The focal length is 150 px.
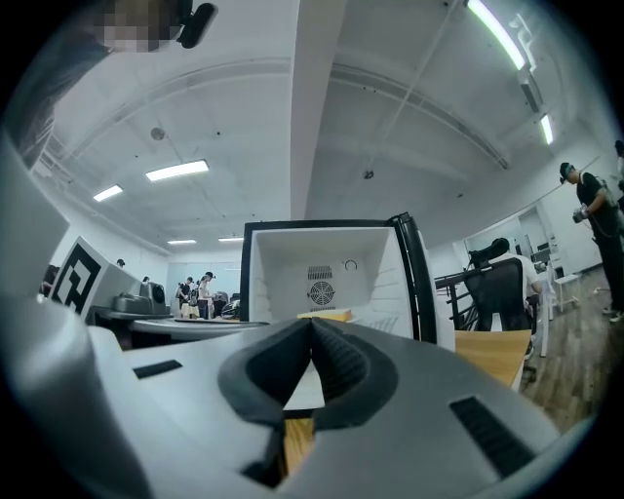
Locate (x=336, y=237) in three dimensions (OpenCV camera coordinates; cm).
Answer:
(6.7, -2.9, 39.0)

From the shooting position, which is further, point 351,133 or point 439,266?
point 439,266

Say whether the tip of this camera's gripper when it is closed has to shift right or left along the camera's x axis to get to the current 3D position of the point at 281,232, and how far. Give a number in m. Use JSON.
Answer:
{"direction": "left", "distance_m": 0.065}

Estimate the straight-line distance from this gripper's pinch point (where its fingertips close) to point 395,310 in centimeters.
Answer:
35.7

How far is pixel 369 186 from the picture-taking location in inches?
123.36

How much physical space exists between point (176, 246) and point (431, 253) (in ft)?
31.609

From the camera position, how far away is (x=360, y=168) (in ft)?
8.653

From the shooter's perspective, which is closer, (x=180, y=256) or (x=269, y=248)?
(x=269, y=248)

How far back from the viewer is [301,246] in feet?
1.382

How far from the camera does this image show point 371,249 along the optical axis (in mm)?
461

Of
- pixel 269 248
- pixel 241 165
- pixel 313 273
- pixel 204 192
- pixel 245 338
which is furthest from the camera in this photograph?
pixel 204 192

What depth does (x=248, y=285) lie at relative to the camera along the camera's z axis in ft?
0.970

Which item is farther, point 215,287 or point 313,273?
point 215,287

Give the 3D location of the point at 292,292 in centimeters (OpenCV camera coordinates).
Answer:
(-6.5, 15.5, 49.1)

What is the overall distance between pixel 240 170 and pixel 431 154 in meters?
3.815

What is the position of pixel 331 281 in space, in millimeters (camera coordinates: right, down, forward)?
(72, 119, 516)

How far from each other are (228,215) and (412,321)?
4.645m

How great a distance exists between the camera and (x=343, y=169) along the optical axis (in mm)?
2662

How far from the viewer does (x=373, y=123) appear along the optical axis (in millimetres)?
1753

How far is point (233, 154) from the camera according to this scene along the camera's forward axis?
2.200m

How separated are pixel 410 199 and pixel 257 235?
444.6 cm

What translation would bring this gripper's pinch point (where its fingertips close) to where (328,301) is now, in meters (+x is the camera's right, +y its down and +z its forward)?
(0.063, 0.132, 0.382)

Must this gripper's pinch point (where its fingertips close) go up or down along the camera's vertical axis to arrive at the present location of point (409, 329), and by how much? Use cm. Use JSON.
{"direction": "down", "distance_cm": 14.6}

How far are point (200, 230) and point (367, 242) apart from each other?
576.0 centimetres

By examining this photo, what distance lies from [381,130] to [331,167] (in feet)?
3.658

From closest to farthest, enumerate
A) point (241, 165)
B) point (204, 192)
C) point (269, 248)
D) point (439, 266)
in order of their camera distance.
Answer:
point (269, 248) < point (241, 165) < point (204, 192) < point (439, 266)

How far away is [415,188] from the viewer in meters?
3.095
